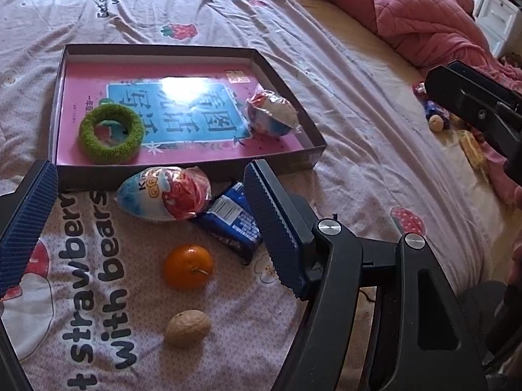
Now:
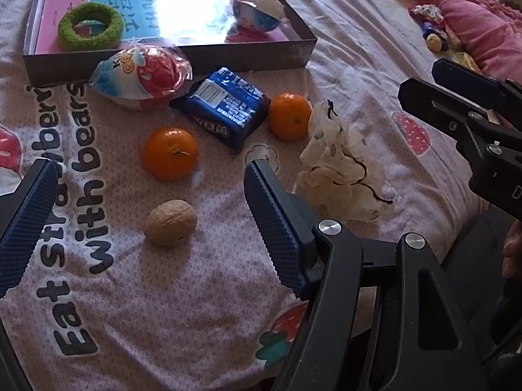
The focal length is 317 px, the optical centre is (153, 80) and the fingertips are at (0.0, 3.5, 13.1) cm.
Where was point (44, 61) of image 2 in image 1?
[68, 171]
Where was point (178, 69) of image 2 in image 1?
[199, 193]
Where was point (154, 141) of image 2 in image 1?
[174, 258]
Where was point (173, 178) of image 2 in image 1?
[190, 288]
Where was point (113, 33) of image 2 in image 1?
[134, 142]
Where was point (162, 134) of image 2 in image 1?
[182, 253]
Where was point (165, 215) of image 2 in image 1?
[184, 325]
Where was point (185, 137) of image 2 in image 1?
[203, 256]
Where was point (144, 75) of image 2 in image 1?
[168, 200]
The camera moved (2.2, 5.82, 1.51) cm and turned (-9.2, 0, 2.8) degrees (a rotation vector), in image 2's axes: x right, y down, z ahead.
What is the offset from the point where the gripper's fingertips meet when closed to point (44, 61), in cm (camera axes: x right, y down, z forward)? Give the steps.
In image 1: (68, 171)
Lens distortion: too large to triangulate
Depth by eye ≈ 26.3 cm
Right of the camera ≈ -9.5 cm
Down from the camera ≈ -1.7 cm
Offset = (right, down, depth) − fingertips = (-9.5, -1.7, 26.3) − (0.0, 3.5, 13.1) = (-9.5, -5.2, 13.2) cm
Between the fingers? no
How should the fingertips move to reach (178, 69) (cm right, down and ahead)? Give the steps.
In image 1: (199, 193)
Lens distortion: too large to triangulate
Depth by eye ≈ 24.5 cm
Right of the camera = (x − centre x) × depth / focal length = (178 − 153) × 24.5 / 317 = 1.9 cm
Down from the camera = (y − centre y) × depth / focal length = (69 − 80) × 24.5 / 317 = -0.9 cm
Offset = (right, down, depth) − fingertips = (1.9, -0.9, 24.5) − (0.0, 3.5, 13.1) = (1.9, -4.4, 11.4) cm
Between the fingers? no
